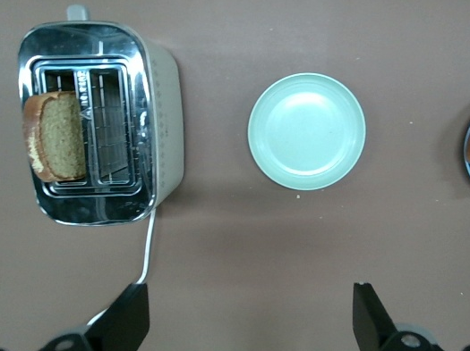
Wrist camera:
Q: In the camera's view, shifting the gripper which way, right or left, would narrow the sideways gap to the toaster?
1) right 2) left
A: 2
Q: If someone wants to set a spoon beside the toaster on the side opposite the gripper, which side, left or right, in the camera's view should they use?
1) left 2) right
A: 1
